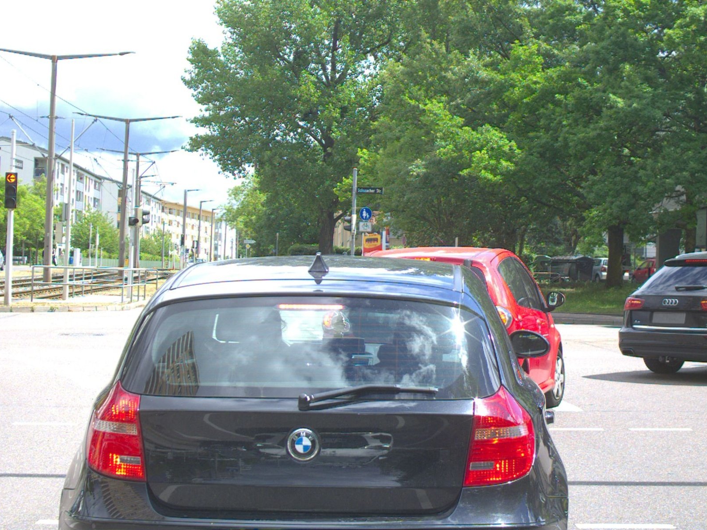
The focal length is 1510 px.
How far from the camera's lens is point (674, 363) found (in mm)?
16836

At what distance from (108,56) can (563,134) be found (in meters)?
25.7

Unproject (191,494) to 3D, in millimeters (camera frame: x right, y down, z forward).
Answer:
(-486, 686, 4549)

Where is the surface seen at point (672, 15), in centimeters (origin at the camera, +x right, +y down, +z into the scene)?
(858, -668, 4085)

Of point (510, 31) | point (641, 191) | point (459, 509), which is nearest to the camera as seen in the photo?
point (459, 509)

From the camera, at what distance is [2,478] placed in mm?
9421

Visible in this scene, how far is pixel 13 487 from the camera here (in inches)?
355

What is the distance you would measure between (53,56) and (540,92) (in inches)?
991

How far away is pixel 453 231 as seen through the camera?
164 feet

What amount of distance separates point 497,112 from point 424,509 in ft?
167

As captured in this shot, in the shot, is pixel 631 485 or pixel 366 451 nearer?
pixel 366 451

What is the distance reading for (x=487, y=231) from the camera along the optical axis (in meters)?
52.0

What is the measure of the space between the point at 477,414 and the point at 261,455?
0.69 metres

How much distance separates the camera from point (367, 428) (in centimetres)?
448

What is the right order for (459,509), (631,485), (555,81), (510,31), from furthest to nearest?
(510,31) → (555,81) → (631,485) → (459,509)

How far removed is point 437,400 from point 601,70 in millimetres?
35970

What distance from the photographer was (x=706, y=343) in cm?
1641

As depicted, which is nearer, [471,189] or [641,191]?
[641,191]

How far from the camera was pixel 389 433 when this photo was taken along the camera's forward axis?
4.51 m

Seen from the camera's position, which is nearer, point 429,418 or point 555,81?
point 429,418

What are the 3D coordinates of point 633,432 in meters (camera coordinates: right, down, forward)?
(2.22, 1.32, 12.04)

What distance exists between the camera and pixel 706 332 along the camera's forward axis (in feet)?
53.8

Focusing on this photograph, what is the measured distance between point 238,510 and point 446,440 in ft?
2.15
